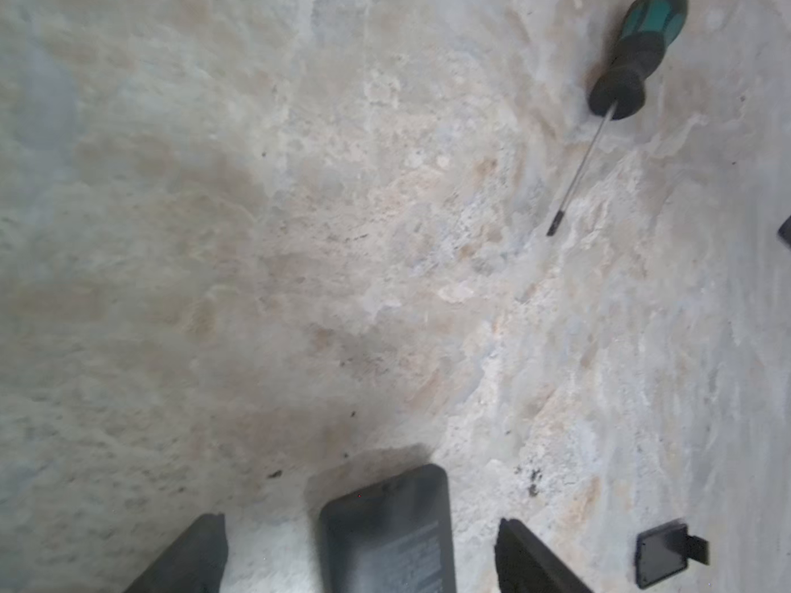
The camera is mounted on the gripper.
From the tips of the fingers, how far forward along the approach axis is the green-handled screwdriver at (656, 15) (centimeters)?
Approx. 15.7 centimeters.
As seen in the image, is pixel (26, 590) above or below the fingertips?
In the image, pixel (26, 590) is below the fingertips.
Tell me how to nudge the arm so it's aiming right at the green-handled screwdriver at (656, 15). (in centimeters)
14.2 centimeters to the right and 12.5 centimeters up to line up with the green-handled screwdriver at (656, 15).
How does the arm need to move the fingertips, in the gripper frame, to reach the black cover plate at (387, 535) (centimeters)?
0.8 centimeters to the right, 1.7 centimeters down and 1.2 centimeters forward to get there.
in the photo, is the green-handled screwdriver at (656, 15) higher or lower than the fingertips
In the photo, the green-handled screwdriver at (656, 15) appears higher than the fingertips.
